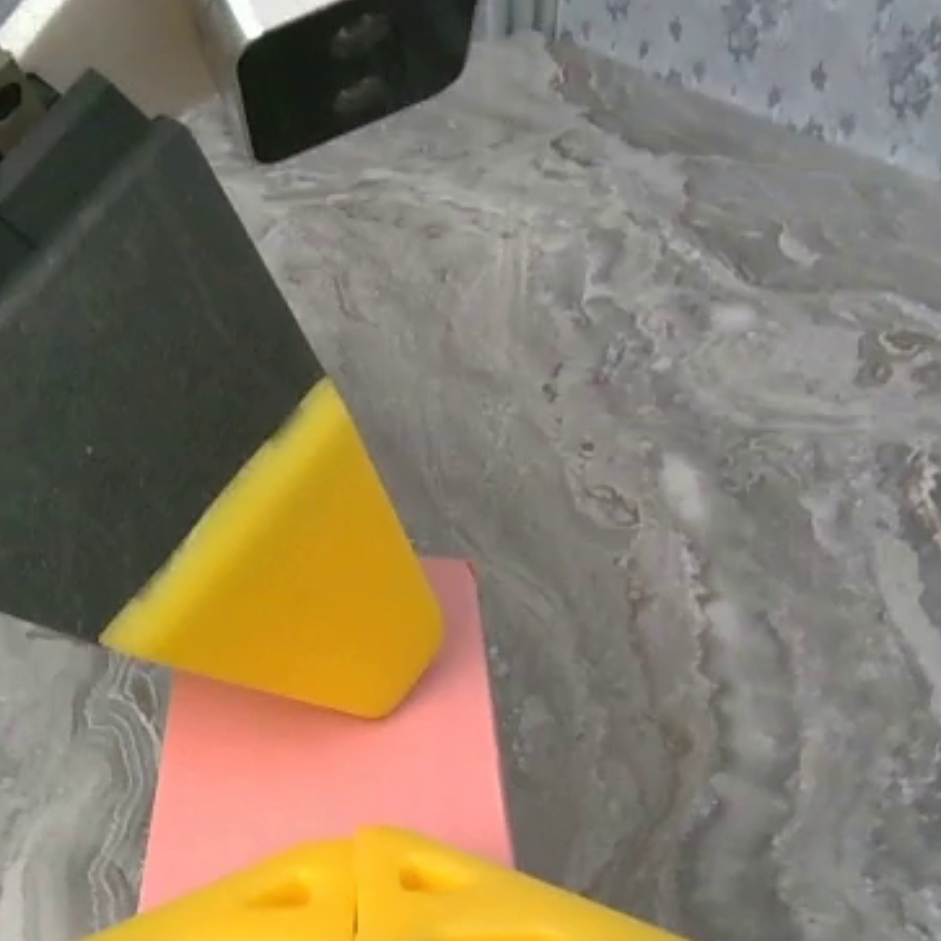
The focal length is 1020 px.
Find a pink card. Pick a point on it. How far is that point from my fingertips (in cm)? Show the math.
Where the fingertips would meet: pixel (351, 882), depth ≈ 9.3 cm
Pink card: pixel (265, 776), depth ≈ 11.8 cm
Forward = object depth − fingertip depth = 11.8 − 9.3 = 2.5 cm
Right of the fingertips ≈ -1.0 cm
Down from the fingertips ≈ -0.3 cm
Distance = √(forward² + right² + down²) = √(2.5² + (-1.0)² + (-0.3)²) = 2.7 cm
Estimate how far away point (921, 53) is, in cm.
49.9
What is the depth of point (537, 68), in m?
0.64
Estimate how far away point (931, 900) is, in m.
0.21
